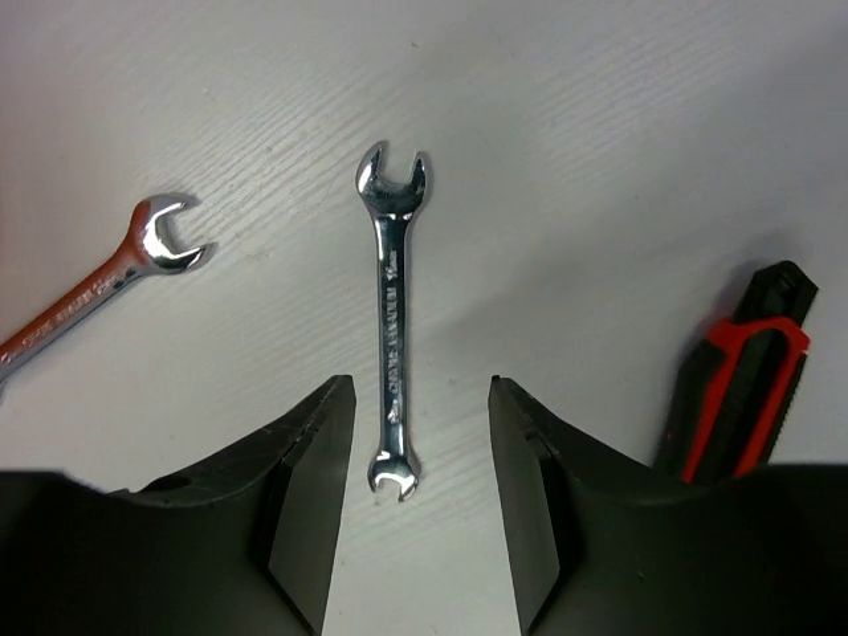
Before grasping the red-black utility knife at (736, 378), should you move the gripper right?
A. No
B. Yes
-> B.
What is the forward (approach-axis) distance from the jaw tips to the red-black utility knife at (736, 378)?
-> 0.011 metres
